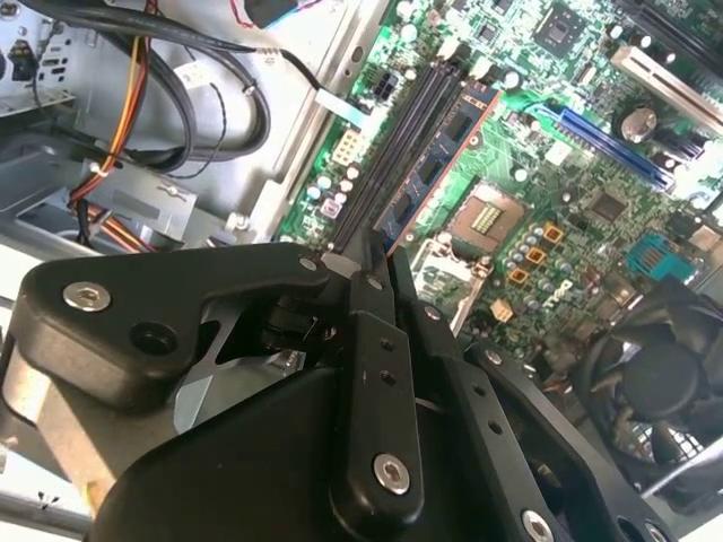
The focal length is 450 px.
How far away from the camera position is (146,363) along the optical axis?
64mm

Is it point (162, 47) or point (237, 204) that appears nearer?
point (162, 47)

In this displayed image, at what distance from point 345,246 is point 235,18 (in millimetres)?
149

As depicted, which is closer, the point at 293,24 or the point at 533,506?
the point at 533,506

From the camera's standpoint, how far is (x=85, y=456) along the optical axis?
6.1cm

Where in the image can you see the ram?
[443, 158]

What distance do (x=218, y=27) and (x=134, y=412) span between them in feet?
0.811

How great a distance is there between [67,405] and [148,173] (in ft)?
0.666

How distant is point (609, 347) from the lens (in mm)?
280

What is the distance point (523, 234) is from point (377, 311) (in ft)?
0.735

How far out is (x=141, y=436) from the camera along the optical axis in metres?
0.064

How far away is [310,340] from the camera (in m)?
0.110

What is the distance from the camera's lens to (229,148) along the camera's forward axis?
0.282 meters

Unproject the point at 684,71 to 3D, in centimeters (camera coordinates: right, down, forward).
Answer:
(18.0, -11.1, 24.6)

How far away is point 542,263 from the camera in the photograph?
12.35 inches

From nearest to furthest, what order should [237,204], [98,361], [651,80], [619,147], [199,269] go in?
[98,361] < [199,269] < [651,80] < [619,147] < [237,204]

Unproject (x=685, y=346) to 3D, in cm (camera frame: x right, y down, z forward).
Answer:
(17.4, 4.1, 23.7)

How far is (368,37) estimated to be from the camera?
0.253 metres
